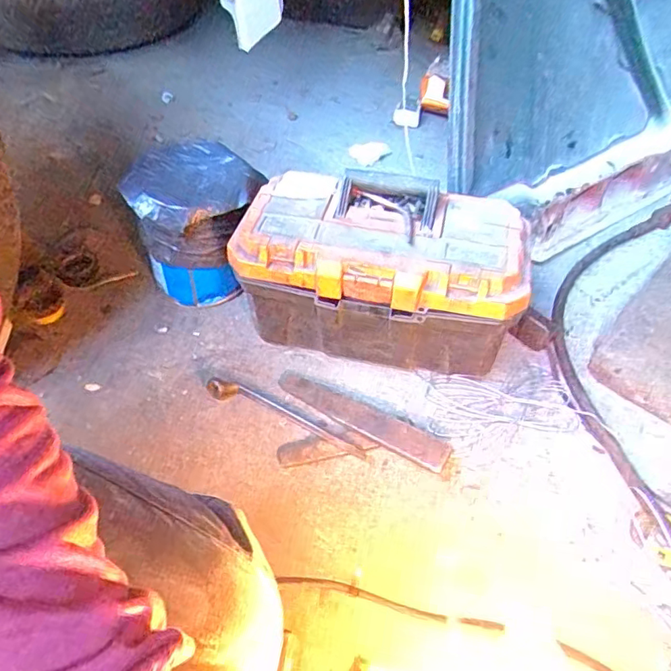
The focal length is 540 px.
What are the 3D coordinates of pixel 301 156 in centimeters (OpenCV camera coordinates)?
(-8.0, -41.8, 125.4)

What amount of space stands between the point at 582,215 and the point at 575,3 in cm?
35.8

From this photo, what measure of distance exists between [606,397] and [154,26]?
1.62 meters

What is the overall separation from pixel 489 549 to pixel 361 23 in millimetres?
1617

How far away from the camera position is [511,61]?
779 millimetres

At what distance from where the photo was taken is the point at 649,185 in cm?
107.7

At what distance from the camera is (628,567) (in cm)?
61.1

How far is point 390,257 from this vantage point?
666 millimetres

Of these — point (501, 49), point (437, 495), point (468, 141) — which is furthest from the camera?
point (468, 141)

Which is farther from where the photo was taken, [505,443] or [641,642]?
[505,443]

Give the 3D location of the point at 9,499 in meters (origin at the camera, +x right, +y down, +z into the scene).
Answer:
(-0.141, 0.071, 0.240)

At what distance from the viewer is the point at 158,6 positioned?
1624 mm

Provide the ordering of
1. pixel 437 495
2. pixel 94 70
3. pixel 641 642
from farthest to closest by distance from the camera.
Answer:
pixel 94 70, pixel 437 495, pixel 641 642

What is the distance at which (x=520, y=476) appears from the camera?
2.258 ft

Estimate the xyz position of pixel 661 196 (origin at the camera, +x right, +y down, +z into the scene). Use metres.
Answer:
(0.674, -0.287, 1.102)

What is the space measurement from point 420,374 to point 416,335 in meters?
0.10

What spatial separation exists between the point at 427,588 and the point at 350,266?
0.38 meters

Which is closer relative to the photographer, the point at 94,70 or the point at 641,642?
the point at 641,642

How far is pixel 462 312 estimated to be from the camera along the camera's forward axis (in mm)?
660

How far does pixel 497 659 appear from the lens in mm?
551

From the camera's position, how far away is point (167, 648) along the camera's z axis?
0.765 feet

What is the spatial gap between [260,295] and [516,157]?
1.542 ft
